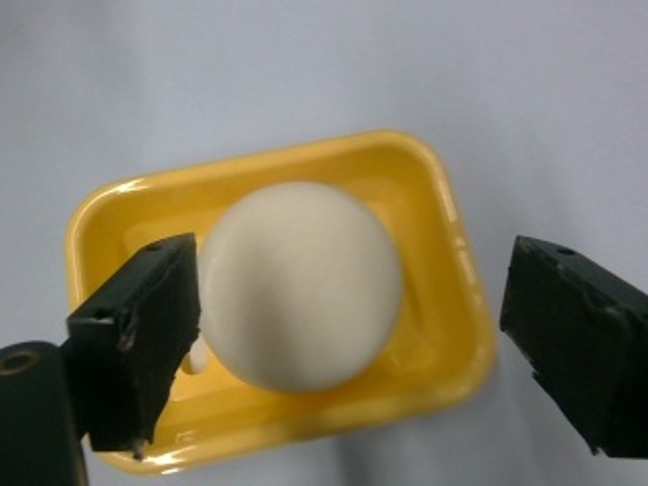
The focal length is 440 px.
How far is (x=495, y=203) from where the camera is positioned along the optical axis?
192 millimetres

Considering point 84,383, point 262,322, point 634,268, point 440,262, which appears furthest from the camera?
point 634,268

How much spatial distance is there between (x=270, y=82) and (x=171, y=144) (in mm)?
53

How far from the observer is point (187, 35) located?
0.20m

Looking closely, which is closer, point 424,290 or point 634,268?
point 424,290

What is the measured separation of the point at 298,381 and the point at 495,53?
177 millimetres

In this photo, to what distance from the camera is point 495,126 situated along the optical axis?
20.0 cm

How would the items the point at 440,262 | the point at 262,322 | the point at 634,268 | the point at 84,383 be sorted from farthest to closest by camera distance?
the point at 634,268 → the point at 440,262 → the point at 262,322 → the point at 84,383

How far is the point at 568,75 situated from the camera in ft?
0.69

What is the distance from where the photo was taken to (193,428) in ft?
0.46

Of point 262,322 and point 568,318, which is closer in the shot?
point 568,318

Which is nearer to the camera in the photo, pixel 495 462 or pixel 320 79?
pixel 495 462

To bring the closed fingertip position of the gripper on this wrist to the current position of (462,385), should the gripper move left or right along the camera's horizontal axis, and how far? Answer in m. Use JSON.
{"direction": "right", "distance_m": 0.038}

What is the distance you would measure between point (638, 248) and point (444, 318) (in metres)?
0.10

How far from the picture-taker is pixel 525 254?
0.08m

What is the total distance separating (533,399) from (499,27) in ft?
0.56

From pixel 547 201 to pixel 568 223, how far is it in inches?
0.49

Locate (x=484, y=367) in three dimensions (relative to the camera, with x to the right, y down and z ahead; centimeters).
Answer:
(5.0, 3.9, 14.0)

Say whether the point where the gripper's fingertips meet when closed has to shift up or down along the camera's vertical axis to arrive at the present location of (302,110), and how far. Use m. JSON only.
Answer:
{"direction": "up", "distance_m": 0.066}

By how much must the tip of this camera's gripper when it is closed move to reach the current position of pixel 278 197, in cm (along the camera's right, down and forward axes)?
(-1.9, -2.1, 2.4)

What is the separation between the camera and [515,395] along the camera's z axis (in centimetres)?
17.3

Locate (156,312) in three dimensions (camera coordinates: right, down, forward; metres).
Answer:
(-0.028, 0.012, 0.072)

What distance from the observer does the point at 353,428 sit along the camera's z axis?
134mm

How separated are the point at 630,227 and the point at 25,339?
253 mm

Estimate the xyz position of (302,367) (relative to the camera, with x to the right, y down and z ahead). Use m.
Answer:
(-0.006, 0.036, 0.126)

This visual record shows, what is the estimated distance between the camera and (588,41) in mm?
214

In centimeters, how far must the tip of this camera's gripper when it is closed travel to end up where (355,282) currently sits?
2.0
